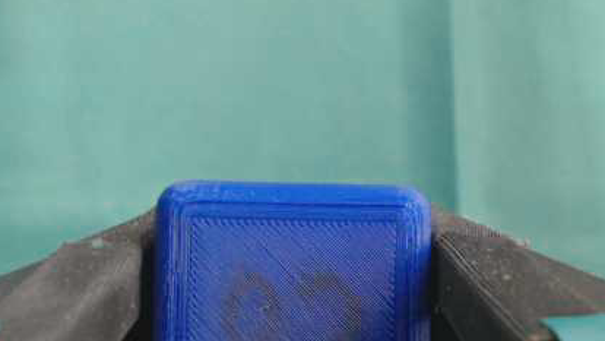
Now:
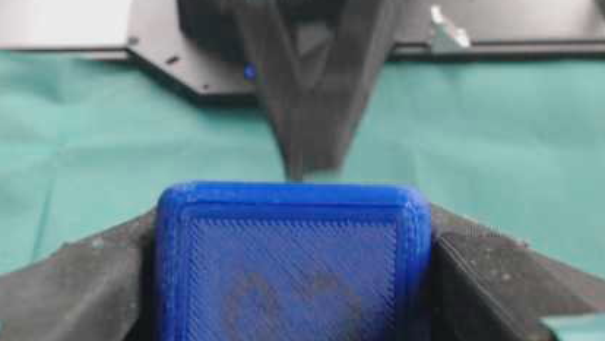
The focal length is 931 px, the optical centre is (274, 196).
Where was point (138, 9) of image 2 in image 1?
out of view
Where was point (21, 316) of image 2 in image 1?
on the gripper
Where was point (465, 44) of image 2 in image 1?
out of view
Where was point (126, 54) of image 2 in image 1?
out of view
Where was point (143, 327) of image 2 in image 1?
on the gripper
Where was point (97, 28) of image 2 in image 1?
out of view
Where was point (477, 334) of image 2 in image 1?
on the gripper
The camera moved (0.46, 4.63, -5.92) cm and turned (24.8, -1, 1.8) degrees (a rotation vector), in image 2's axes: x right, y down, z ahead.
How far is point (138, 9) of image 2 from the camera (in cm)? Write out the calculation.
In image 1: out of view, so can't triangulate
Depth ≈ 71.5 cm
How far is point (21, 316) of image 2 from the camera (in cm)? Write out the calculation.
In image 1: it moves with the camera, so can't triangulate
Depth ≈ 10.5 cm
